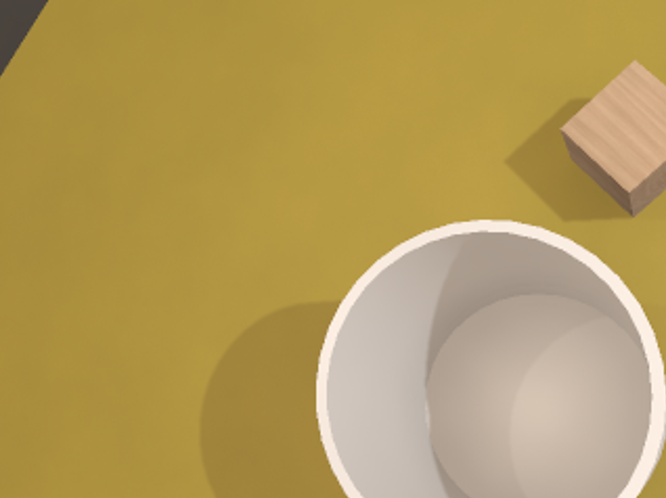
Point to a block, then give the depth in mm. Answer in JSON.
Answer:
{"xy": [635, 139], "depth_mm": 263}

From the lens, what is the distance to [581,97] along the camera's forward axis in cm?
30.5

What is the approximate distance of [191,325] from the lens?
0.347 metres

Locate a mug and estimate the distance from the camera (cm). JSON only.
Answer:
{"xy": [499, 415], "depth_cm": 28.7}

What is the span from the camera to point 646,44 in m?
0.301

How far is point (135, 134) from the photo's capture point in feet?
1.249

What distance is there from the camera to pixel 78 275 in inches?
14.80

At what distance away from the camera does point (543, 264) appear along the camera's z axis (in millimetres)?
234

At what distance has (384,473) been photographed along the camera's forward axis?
0.755 feet
